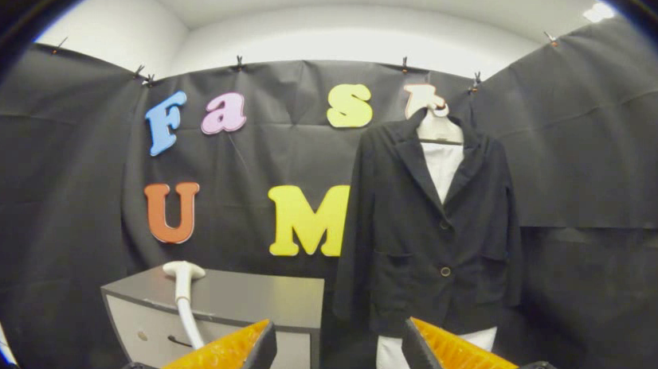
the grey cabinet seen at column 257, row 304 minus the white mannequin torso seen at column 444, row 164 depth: -6.6 in.
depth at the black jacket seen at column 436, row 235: 21.7 in.
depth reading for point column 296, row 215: 37.8 in.
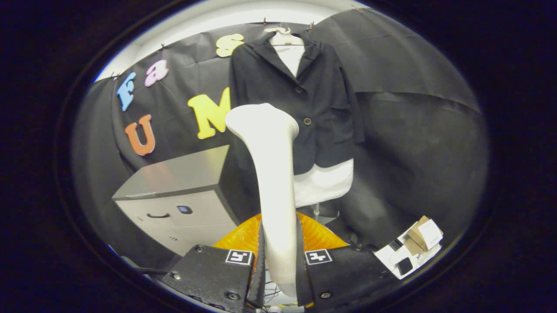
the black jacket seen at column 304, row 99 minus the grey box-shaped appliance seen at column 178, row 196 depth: 6.9 in.
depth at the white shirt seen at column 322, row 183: 20.6 in.
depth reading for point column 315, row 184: 20.6 in.
